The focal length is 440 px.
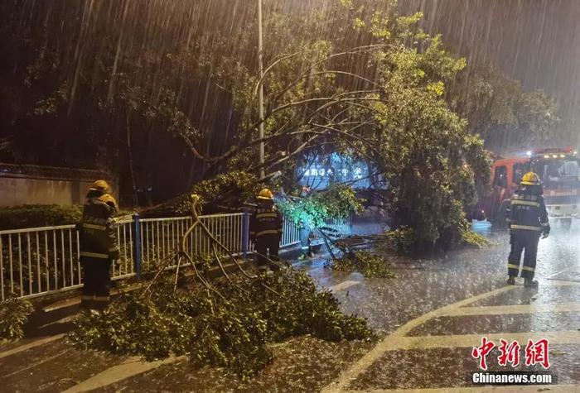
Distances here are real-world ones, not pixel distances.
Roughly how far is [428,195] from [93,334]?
721 centimetres

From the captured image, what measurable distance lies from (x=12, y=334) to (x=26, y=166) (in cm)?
618

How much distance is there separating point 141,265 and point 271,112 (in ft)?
14.0

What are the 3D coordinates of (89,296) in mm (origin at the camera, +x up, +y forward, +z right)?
(-1185, 5246, -2366)

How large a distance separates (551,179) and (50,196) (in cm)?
1462

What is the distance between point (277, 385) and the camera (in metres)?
3.67

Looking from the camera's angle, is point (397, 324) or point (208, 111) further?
point (208, 111)

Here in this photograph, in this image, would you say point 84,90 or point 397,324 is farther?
point 84,90

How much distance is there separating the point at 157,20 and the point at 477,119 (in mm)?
13254

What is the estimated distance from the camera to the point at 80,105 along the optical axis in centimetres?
953

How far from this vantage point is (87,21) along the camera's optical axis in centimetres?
828

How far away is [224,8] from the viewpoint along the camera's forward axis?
10750 mm

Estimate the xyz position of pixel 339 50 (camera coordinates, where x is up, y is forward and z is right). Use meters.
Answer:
(4.25, 12.94, 1.44)

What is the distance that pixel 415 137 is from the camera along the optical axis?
9031mm

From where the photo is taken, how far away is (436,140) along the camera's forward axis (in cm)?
912

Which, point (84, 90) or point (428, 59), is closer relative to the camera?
point (84, 90)

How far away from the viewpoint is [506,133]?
78.0 feet

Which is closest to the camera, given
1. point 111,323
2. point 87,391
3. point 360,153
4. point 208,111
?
point 87,391

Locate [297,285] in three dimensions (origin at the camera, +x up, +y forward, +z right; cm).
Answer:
(-114, 564, 9)

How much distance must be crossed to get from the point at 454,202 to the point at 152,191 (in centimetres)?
922

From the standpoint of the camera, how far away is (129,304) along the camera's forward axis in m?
4.67

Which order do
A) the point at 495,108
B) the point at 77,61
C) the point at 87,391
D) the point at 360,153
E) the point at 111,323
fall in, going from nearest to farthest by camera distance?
1. the point at 87,391
2. the point at 111,323
3. the point at 77,61
4. the point at 360,153
5. the point at 495,108

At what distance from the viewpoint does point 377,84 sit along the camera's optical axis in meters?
9.96
